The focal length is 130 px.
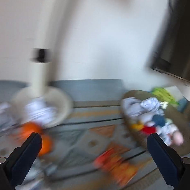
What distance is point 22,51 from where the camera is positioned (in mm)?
307

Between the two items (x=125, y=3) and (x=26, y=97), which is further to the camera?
(x=125, y=3)

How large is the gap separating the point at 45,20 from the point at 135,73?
17.12 inches

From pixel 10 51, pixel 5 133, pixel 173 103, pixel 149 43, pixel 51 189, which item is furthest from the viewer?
pixel 173 103

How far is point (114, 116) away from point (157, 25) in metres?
0.41

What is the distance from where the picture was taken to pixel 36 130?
0.729ft

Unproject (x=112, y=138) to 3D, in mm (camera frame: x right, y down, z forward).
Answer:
(45, 110, 309)

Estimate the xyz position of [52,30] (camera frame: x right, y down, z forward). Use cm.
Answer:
(-9.9, -15.1, 25.9)

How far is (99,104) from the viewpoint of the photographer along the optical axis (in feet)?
1.35

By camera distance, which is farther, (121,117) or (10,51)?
(121,117)

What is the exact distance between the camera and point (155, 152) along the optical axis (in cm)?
8.2

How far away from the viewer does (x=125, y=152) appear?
27.9 cm

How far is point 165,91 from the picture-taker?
23.21 inches

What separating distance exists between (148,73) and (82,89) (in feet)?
1.13

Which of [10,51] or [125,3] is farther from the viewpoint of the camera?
[125,3]

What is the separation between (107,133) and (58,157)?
14.3cm

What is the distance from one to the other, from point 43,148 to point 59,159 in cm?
3.9

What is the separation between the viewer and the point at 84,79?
46.0 cm

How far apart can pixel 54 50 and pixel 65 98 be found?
15.0cm

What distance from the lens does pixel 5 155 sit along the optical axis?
17.4 centimetres

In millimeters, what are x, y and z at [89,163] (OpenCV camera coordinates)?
(-12, 138, 230)

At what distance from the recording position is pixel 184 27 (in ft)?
1.18

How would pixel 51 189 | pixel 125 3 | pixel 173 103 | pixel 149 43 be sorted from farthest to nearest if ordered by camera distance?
pixel 173 103, pixel 149 43, pixel 125 3, pixel 51 189
